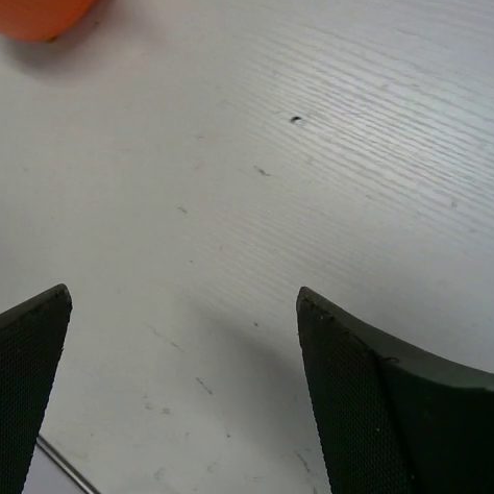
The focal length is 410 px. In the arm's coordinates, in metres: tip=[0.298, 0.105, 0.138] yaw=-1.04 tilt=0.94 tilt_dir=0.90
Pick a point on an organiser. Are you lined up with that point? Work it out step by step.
Organiser: pixel (23, 9)
Spot straight below the gripper: (277, 270)
Error right in the image ≈ -0.159 m
Error up in the image ≈ 0.172 m
Image right, in the arm's axes = (cos(yaw), sin(yaw)) = (cos(-1.04), sin(-1.04)) = (0.506, -0.862)
Image up, in the arm's axes = (-sin(yaw), cos(yaw)) = (0.862, 0.506)
Move = error right * image right + error up * image up = -0.159 * (0.506, -0.862) + 0.172 * (0.862, 0.506) = (0.068, 0.224) m
Target = tip + move = (0.298, 0.105) + (0.068, 0.224) = (0.366, 0.329) m
Length of the move = sqrt(0.068^2 + 0.224^2) = 0.234 m
Lined up (within 0.02 m)? 0.234 >= 0.02, so no
